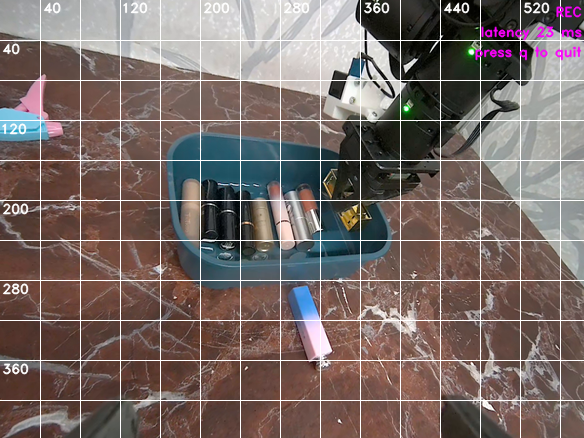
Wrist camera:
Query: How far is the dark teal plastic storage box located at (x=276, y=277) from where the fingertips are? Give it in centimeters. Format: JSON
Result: {"estimate_cm": 22.4}
